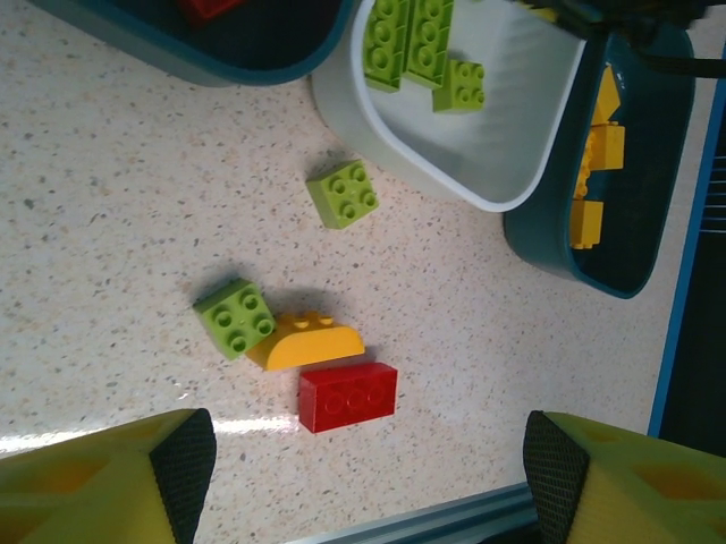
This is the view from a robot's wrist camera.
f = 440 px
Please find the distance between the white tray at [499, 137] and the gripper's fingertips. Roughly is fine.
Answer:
28 cm.
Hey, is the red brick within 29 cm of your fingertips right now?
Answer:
Yes.
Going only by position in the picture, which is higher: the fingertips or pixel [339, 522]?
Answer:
The fingertips.
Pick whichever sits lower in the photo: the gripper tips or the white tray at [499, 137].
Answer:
The gripper tips.
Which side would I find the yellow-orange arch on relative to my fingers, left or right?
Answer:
Left.
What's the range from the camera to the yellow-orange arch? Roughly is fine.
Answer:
24 cm.
